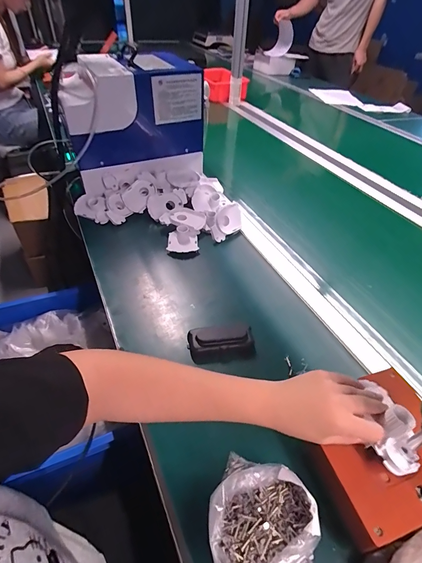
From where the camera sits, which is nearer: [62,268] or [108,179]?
[108,179]

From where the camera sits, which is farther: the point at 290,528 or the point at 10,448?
the point at 290,528

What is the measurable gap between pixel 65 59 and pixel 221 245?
1.523 feet

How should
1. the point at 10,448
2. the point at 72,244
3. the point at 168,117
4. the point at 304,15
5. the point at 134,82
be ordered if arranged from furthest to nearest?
1. the point at 304,15
2. the point at 72,244
3. the point at 168,117
4. the point at 134,82
5. the point at 10,448

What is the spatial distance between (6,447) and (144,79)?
0.665m

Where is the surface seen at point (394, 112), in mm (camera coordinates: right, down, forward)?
(814, -749, 1406)

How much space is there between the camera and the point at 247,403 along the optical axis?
1.124ft

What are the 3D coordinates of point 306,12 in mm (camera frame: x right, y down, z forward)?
(483, -1363, 1605)

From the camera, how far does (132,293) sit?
0.613 metres

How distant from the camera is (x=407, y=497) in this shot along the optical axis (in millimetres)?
323

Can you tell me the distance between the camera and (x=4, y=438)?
23.8 centimetres

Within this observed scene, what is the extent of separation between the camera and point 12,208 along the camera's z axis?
1224mm

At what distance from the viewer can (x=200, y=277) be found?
2.101 ft

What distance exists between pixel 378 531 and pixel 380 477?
5.0 centimetres

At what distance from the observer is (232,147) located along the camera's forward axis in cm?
153.5

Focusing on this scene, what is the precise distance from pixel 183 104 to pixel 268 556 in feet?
2.592

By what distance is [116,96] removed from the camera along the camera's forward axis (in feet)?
2.112

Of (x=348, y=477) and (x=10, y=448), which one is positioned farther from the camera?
(x=348, y=477)

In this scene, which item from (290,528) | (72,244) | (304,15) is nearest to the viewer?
(290,528)

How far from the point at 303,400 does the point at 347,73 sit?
6.398 feet

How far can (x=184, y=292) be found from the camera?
1.991 ft

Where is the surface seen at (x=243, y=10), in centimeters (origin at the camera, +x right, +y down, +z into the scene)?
(11.3, -93.2, 109.0)

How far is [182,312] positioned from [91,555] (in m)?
0.352
